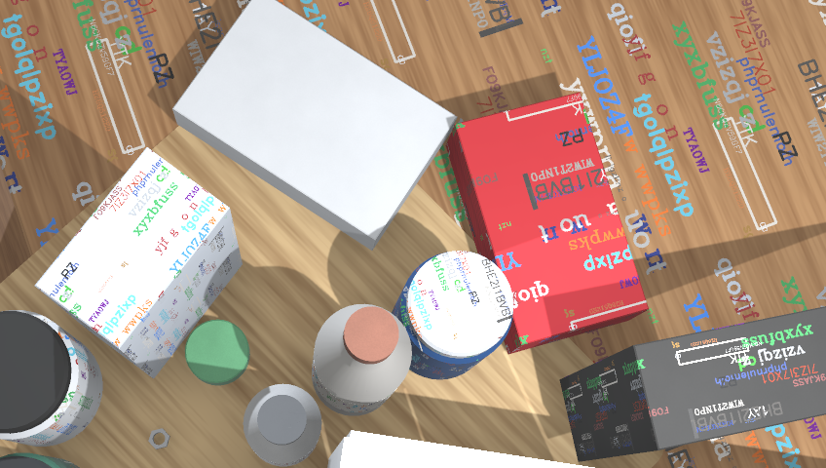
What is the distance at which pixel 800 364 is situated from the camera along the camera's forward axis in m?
0.76

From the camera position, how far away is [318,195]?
0.93 meters

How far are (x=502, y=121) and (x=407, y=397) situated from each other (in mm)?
207

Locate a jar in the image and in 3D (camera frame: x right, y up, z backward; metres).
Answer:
(454, 313), at (0.026, -0.049, -0.828)

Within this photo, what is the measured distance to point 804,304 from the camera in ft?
3.25

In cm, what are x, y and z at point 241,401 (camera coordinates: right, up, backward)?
(-12.1, -11.8, -94.0)

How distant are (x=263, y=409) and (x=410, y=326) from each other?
106 millimetres

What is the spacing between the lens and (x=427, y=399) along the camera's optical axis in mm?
952

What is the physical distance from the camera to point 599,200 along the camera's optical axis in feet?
3.05

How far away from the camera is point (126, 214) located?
769 millimetres

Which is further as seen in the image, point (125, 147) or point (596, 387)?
point (125, 147)

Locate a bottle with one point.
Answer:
(359, 359)

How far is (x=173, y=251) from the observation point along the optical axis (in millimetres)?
767

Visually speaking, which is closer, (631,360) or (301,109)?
(631,360)

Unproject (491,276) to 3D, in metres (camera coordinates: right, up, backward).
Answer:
(0.049, -0.027, -0.834)

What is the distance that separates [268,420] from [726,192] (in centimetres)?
40.3

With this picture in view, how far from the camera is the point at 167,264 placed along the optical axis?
765 mm

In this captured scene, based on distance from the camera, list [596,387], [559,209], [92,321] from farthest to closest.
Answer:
[559,209]
[596,387]
[92,321]

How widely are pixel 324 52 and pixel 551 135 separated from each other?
0.566 ft
